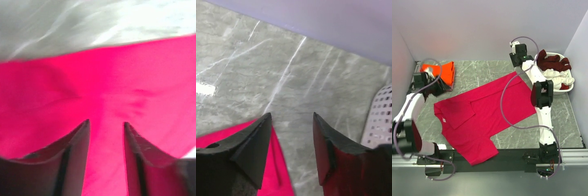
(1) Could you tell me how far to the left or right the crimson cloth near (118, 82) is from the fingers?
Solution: Right 1.2 cm.
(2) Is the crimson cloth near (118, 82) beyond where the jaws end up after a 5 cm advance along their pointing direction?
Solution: Yes.
